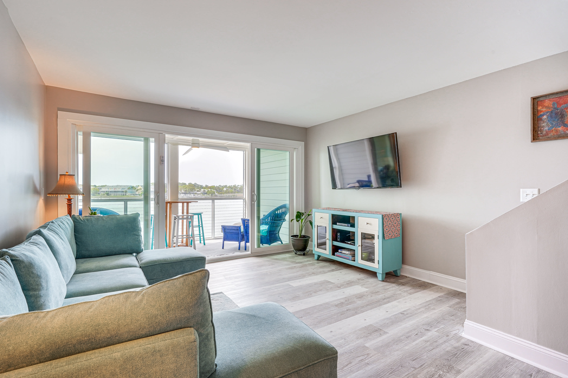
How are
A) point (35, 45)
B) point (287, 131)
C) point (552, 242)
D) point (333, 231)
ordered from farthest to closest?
point (287, 131), point (333, 231), point (35, 45), point (552, 242)

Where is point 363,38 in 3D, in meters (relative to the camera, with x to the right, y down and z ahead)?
(0.64, -1.21, 2.26)

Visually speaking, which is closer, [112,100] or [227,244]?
[112,100]

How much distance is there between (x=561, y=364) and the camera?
1698 mm

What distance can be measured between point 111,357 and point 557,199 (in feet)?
7.84

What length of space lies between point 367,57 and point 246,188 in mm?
4706

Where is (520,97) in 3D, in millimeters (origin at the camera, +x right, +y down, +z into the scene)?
(2265, -880, 2699)

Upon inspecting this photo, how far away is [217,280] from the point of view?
3529mm

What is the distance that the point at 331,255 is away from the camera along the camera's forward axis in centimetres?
425

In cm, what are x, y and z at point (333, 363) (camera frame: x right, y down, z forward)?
(21, 73, 118)

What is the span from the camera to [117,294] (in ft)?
2.61

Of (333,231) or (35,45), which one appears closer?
(35,45)

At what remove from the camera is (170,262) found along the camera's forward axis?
8.98 ft

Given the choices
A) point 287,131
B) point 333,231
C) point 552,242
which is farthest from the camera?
point 287,131

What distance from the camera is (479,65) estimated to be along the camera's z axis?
108 inches

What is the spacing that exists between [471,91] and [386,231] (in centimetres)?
182

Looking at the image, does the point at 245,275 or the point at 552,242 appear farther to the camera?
the point at 245,275

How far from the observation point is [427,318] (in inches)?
96.8

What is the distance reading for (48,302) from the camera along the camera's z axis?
1.38 m

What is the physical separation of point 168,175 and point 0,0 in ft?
12.7

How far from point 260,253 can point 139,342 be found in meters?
4.29

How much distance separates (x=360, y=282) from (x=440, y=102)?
2.34m

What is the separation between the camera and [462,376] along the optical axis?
171 centimetres
